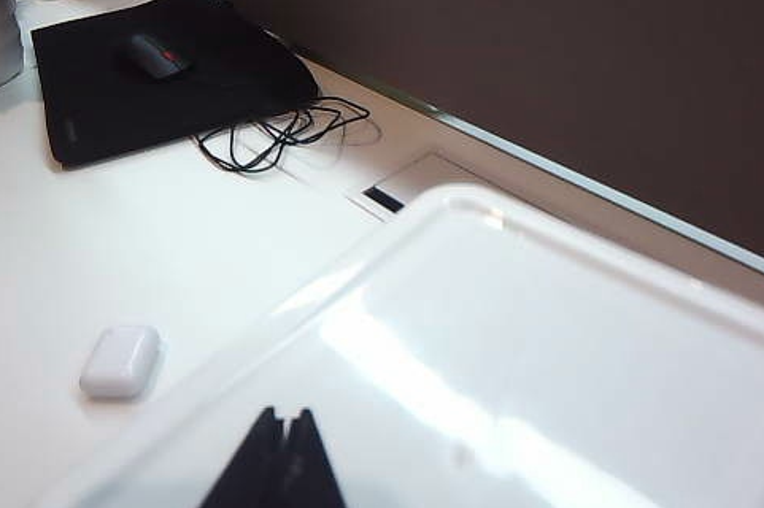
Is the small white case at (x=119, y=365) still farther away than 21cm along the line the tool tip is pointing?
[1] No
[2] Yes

2

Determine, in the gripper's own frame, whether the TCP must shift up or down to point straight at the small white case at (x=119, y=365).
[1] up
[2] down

2

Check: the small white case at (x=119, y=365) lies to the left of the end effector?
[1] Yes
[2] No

1

